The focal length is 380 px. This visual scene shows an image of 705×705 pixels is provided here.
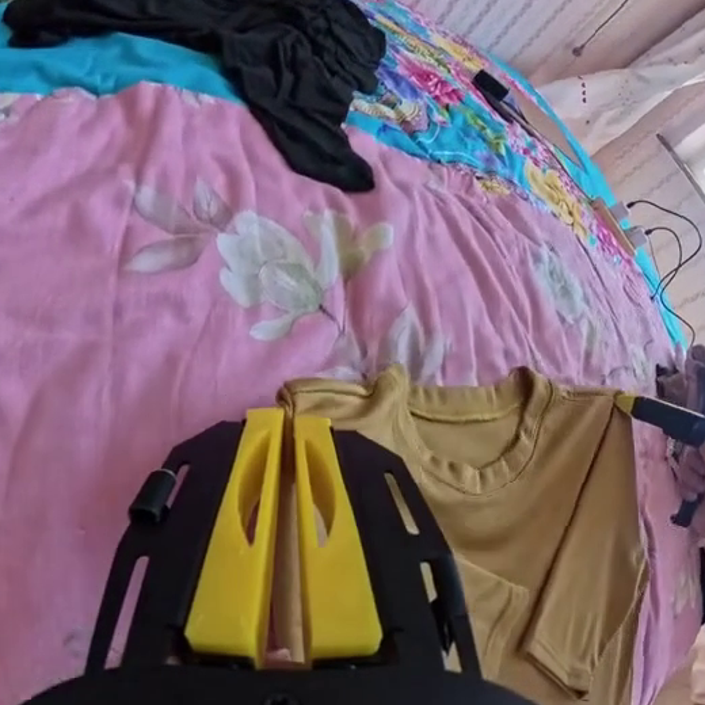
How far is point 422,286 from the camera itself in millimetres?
345

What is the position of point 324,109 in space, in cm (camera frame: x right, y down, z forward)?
(-2.3, -28.2, 39.8)

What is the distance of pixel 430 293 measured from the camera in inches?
13.65

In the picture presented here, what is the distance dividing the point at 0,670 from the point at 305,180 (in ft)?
1.374

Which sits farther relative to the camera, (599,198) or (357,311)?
(599,198)

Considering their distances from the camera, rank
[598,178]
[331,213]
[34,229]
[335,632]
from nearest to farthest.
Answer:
[335,632] < [34,229] < [331,213] < [598,178]

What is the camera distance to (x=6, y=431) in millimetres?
143

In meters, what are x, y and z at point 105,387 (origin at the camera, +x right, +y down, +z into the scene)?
(-0.134, 0.016, 0.180)

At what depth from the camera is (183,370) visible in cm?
20.8

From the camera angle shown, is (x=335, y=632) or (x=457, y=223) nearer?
(x=335, y=632)

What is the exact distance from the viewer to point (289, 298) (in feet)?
0.895

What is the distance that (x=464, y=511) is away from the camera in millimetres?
281

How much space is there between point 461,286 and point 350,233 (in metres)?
0.125

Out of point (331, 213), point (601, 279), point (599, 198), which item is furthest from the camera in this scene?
point (599, 198)

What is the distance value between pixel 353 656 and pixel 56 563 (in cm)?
17.2

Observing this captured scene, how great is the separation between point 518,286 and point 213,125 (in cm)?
36.9

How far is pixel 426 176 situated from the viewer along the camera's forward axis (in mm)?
460

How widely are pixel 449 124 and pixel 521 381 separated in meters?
0.499

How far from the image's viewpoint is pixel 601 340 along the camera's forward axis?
0.517 m

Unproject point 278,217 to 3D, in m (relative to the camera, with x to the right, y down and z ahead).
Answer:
(-0.057, -0.110, 0.296)

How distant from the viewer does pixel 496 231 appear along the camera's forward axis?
1.536 feet

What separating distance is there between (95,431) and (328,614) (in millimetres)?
171
